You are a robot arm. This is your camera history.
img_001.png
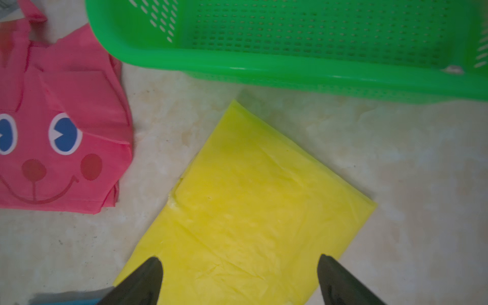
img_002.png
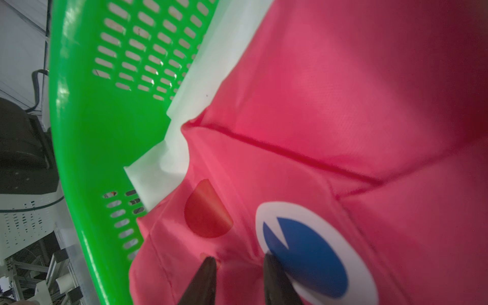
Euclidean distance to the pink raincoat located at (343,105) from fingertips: 0.085m
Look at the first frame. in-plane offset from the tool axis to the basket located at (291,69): 0.034m right and 0.087m up
